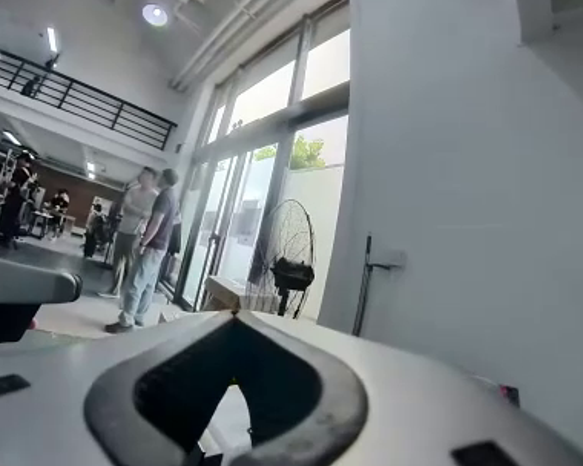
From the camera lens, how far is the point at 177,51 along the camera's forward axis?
479.0 centimetres

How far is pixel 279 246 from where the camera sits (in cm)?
235.1

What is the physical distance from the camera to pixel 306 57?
2.817 metres

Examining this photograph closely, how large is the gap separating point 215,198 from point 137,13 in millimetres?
5676

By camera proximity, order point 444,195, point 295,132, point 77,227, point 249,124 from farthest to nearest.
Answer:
point 77,227 > point 249,124 > point 295,132 > point 444,195

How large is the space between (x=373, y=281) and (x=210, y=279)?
1.346 meters

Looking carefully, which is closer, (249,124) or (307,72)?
(307,72)

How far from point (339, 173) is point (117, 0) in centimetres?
705.7

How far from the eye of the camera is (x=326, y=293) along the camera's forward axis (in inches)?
56.79

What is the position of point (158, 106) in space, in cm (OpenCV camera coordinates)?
(-365.0, -357.9, 516.1)

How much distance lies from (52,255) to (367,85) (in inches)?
237.98

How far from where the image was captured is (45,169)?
376.6 cm

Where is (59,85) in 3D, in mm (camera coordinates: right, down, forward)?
(-5649, -3619, 3117)

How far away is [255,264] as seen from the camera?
2.523m

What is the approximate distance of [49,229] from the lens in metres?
4.071

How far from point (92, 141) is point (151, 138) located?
1579 mm

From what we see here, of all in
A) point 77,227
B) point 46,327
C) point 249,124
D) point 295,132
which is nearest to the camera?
point 46,327

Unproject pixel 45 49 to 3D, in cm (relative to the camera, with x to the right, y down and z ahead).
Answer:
(-612.8, -466.7, 256.5)

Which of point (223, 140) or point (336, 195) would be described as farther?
point (223, 140)

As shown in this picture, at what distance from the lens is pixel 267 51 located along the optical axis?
374.7 cm

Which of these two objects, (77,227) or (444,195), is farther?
(77,227)

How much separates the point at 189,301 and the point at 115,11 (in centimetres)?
783.2

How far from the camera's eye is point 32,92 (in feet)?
8.817
